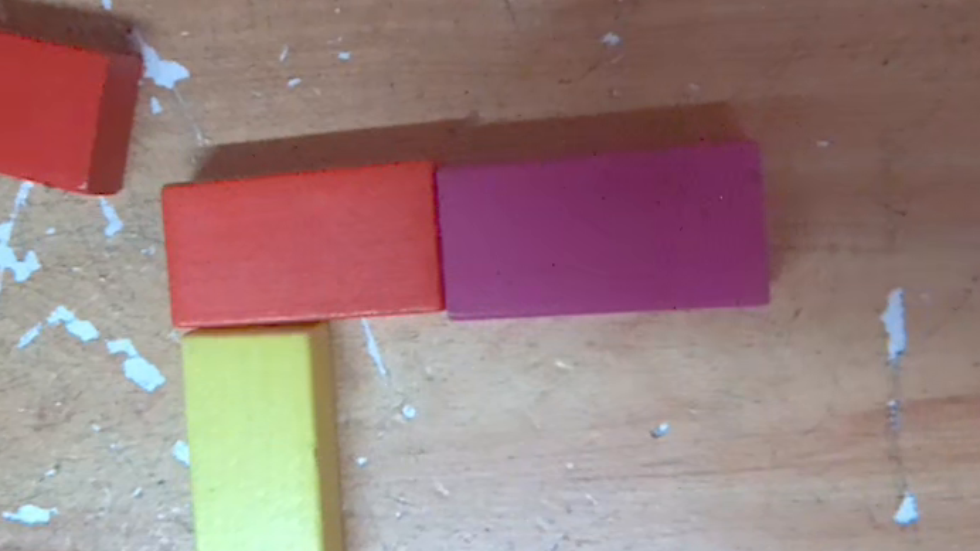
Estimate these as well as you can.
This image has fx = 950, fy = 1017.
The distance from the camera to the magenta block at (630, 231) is 17.9 cm.
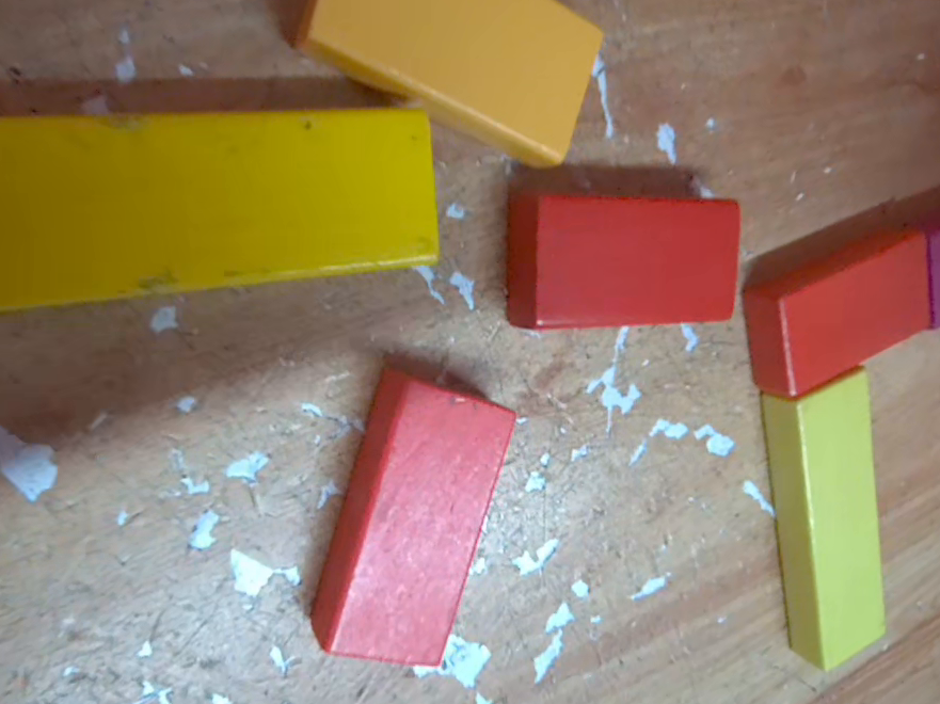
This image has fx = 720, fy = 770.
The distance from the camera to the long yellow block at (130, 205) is 12.7 cm.
